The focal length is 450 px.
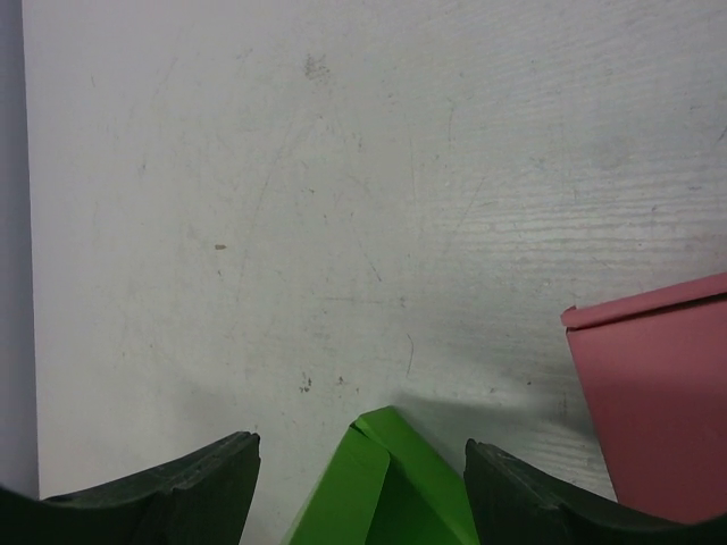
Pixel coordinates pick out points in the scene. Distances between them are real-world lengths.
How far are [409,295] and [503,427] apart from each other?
0.068m

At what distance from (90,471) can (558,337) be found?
47.8 centimetres

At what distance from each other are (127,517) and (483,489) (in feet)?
0.290

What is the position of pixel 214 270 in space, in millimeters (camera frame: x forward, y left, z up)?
(298, 98, 0)

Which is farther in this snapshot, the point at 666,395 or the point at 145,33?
the point at 145,33

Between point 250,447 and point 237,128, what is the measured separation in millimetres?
213

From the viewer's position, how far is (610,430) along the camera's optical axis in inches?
5.23

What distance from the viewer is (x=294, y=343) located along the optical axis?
25.3 cm

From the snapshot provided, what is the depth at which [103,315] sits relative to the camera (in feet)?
1.341

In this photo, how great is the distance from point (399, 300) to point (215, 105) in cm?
18.6

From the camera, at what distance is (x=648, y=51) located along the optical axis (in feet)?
0.473

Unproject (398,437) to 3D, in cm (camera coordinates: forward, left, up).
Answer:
(19.3, -1.6, -7.2)

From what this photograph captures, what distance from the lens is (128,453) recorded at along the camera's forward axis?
0.388 metres

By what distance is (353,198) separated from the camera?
0.222 meters

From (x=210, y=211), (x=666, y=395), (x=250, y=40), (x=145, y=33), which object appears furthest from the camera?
(x=145, y=33)

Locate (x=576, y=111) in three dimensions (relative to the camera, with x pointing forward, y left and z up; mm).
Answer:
(158, -77, 57)

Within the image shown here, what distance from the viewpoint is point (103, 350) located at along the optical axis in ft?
1.350

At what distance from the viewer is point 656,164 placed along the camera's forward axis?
0.144 m

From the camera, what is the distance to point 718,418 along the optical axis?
11.7cm

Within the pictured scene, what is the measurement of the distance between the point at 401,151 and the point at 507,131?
0.161 ft

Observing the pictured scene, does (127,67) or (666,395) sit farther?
(127,67)

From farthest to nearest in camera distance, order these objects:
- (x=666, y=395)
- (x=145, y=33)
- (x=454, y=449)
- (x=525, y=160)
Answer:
(x=145, y=33)
(x=454, y=449)
(x=525, y=160)
(x=666, y=395)

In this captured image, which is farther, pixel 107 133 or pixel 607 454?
pixel 107 133
